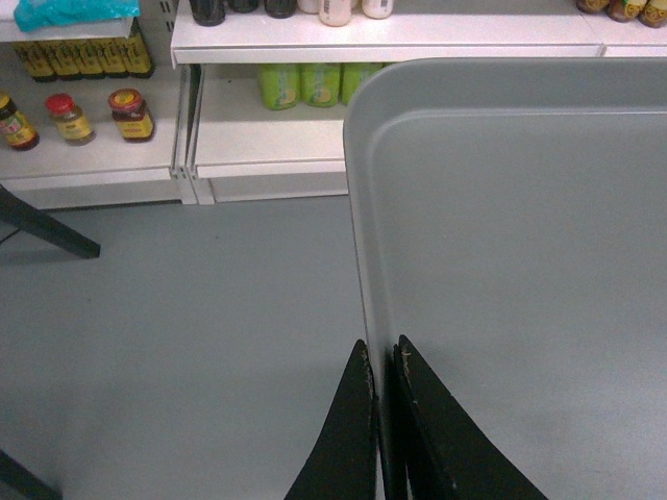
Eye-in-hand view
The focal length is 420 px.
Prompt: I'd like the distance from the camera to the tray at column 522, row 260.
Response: 12 centimeters

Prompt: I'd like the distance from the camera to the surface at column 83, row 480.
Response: 79 centimeters

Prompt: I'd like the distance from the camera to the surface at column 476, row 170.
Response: 14 centimeters

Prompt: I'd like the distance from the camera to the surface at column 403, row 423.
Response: 8 centimeters

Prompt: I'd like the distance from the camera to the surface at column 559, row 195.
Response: 13 centimeters

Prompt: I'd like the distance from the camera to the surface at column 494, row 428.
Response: 9 centimeters

